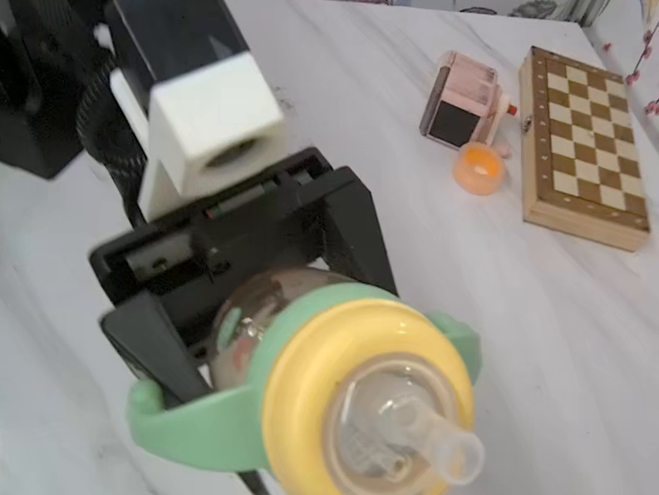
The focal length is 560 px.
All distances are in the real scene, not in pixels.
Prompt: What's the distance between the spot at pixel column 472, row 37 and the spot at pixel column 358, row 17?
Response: 146 mm.

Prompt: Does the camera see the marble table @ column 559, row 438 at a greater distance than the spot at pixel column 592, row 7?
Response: No.

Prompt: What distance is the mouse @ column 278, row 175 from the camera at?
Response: Not in the image.

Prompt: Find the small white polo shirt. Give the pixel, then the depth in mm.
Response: Not in frame.

